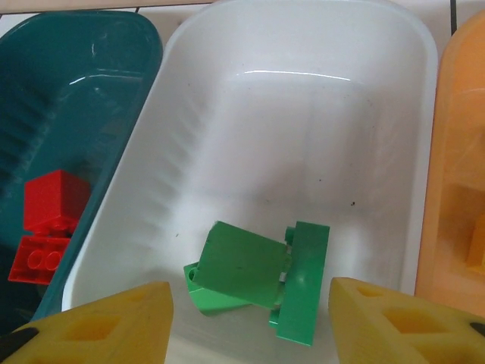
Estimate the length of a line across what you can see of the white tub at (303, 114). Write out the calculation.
True size ≈ 15.9 cm
Opposite edges: (119, 165), (423, 197)
Size in pixels = √((423 − 119)² + (197 − 165)²) = 306 px
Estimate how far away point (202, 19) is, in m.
0.20
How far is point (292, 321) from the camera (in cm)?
15.5
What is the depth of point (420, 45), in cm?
16.1
